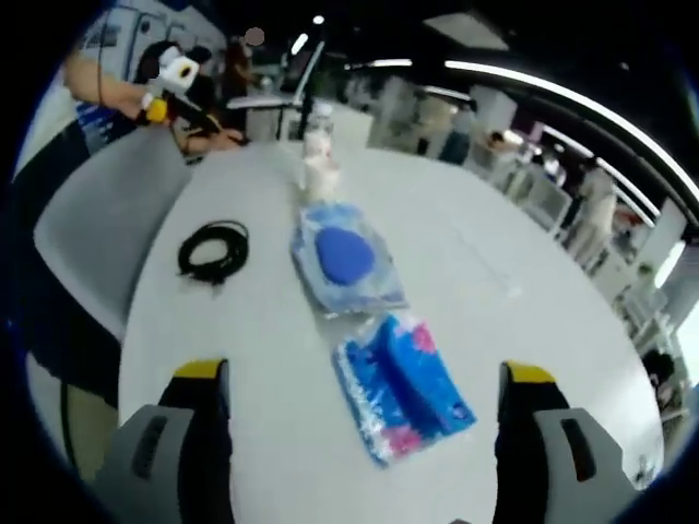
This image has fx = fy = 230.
Prompt: I wonder if point (235, 354) is further away from the camera than the cup @ (319, 180).
Response: no

Prompt: Guess how far the small packet @ (402, 388) is from the lens.
Response: 18.0 cm from the camera.

Prompt: is point (320, 301) closer than 15 cm to the camera
Response: no

Prompt: Which one is closer up, point (419, 130) or the disc packet @ (344, 257)?
Response: The disc packet @ (344, 257), I think.

